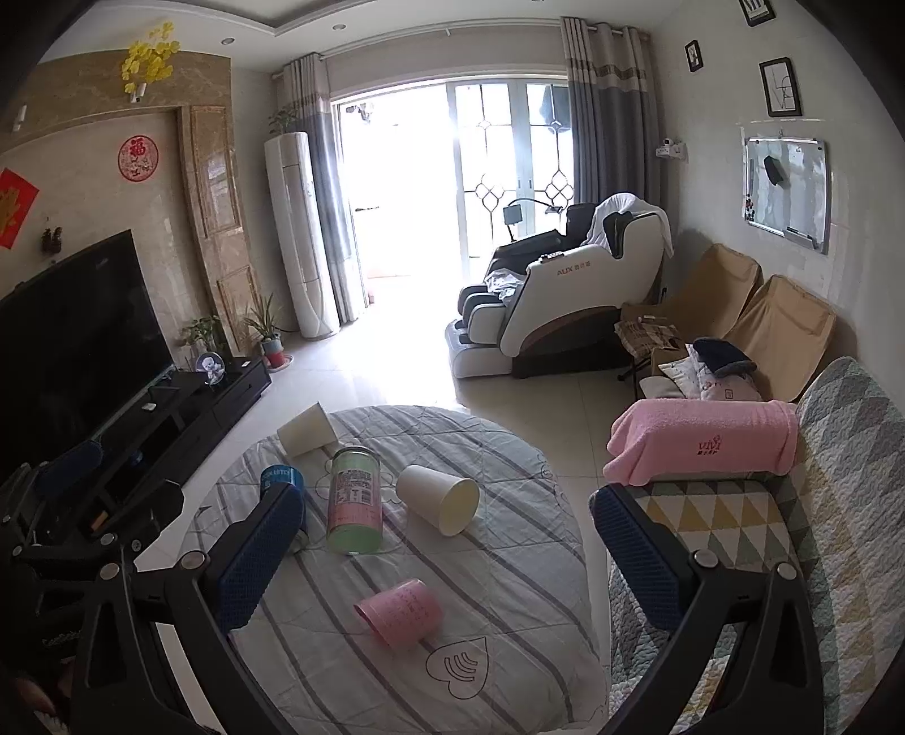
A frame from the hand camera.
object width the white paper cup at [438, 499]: 0.062 m
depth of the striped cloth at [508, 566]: 0.356 m
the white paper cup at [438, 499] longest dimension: 0.102 m
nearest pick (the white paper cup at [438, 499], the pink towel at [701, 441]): The white paper cup
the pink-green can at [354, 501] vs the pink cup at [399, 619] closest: The pink cup
